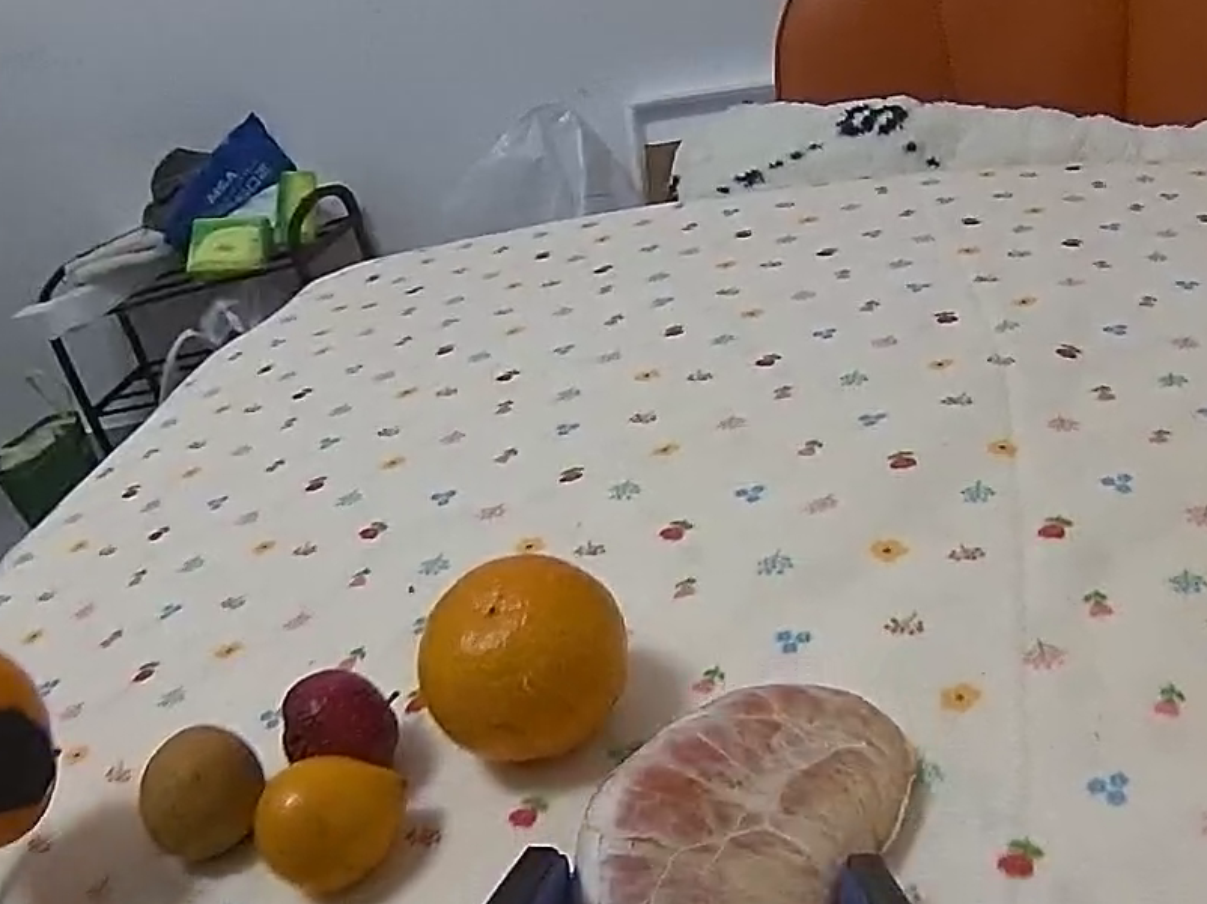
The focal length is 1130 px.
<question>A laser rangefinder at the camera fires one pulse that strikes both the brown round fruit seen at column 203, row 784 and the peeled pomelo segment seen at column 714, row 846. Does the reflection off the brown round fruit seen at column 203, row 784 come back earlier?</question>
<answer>no</answer>
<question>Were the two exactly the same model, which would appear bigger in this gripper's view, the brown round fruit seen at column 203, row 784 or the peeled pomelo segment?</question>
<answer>the peeled pomelo segment</answer>
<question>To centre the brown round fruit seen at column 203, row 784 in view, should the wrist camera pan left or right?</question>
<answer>left</answer>
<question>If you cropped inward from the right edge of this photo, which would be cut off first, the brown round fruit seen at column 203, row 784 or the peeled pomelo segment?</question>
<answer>the peeled pomelo segment</answer>
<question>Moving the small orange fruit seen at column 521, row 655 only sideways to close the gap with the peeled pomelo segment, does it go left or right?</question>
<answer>right</answer>
